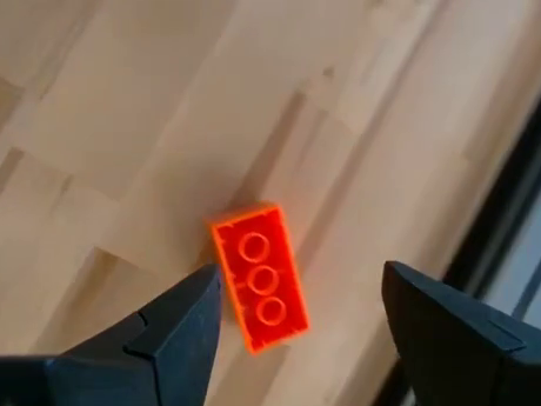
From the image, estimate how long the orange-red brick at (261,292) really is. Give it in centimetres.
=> 6.6 cm
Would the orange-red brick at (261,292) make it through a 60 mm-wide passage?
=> yes
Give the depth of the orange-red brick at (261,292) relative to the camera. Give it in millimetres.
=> 174 mm
